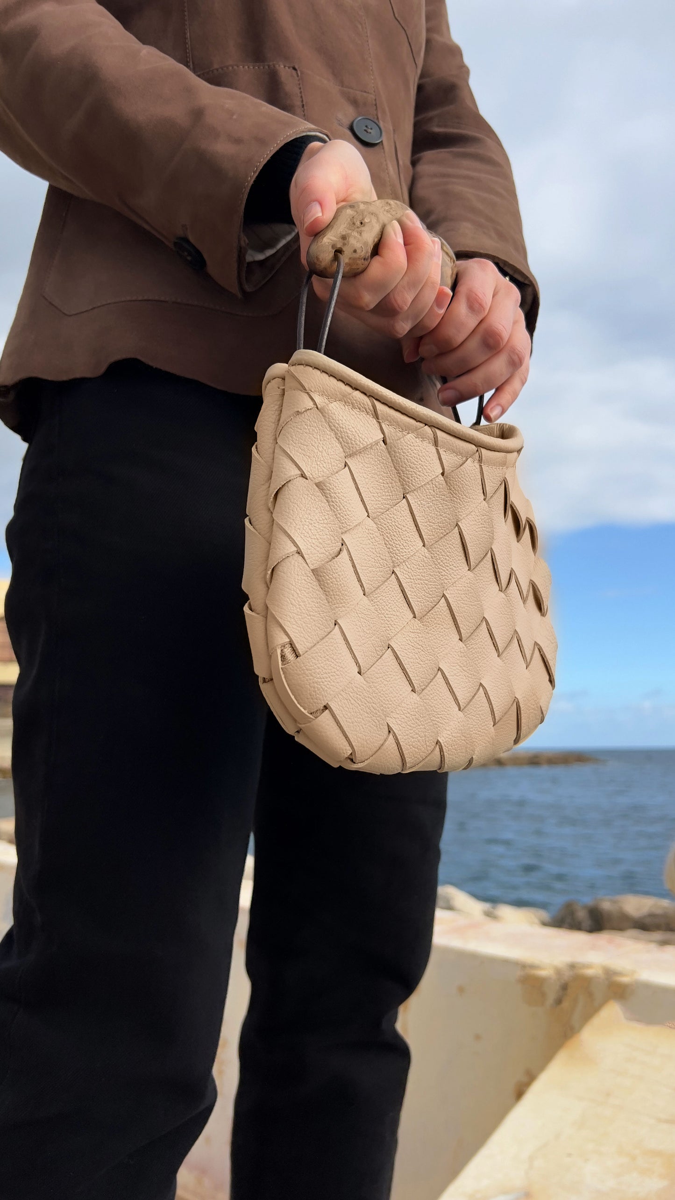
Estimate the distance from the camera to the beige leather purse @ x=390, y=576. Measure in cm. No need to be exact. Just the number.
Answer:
66
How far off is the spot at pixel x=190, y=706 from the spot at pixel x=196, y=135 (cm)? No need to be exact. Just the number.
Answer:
35
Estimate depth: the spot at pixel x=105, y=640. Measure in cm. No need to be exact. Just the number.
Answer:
67
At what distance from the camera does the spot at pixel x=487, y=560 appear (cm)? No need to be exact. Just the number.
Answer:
73
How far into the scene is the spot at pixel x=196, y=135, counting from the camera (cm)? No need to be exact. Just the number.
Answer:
67
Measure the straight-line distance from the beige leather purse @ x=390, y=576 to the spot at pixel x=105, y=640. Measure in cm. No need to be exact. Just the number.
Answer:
18
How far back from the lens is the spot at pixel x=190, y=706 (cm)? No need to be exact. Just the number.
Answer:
69
